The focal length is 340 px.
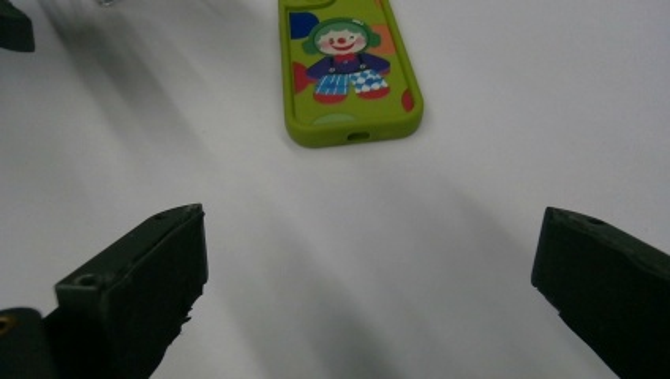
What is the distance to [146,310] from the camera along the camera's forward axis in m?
0.065

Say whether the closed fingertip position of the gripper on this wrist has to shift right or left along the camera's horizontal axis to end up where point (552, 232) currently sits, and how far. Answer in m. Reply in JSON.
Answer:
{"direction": "right", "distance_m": 0.038}

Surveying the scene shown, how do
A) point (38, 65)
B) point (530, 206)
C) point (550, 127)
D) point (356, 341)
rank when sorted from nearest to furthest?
point (356, 341) → point (530, 206) → point (550, 127) → point (38, 65)

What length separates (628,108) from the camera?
0.191 m

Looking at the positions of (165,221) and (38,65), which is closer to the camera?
(165,221)

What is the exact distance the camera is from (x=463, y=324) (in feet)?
0.454

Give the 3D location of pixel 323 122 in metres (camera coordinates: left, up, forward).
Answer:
(0.006, 0.035, 0.181)

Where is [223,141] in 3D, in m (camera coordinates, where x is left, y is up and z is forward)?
(0.063, 0.027, 0.194)

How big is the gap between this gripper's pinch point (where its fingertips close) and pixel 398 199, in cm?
6.1

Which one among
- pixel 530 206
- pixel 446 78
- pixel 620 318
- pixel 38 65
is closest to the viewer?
pixel 620 318

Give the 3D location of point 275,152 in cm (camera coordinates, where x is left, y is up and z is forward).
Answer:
(3.2, 2.0, 18.7)

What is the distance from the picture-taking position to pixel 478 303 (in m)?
0.142

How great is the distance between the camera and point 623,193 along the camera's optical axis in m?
0.164

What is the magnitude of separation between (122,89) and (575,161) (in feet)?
0.881

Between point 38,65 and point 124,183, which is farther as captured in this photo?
point 38,65

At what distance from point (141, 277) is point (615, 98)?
0.246 meters

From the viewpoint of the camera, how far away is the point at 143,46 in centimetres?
24.0

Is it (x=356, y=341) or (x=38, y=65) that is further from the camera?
(x=38, y=65)

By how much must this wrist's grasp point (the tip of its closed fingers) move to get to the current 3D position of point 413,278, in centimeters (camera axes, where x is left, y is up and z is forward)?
(-2.5, -3.2, 3.7)

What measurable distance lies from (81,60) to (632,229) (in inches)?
13.32

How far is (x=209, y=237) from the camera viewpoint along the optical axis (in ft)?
0.539

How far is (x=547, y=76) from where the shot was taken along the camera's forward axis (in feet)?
0.675

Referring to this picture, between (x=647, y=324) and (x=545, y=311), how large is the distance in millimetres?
92

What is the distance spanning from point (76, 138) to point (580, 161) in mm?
280

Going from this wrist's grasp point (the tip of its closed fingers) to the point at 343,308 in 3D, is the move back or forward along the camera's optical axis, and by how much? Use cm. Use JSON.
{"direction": "forward", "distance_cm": 3.2}

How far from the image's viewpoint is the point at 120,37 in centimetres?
24.7

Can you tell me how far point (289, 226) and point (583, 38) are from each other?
22.4 cm
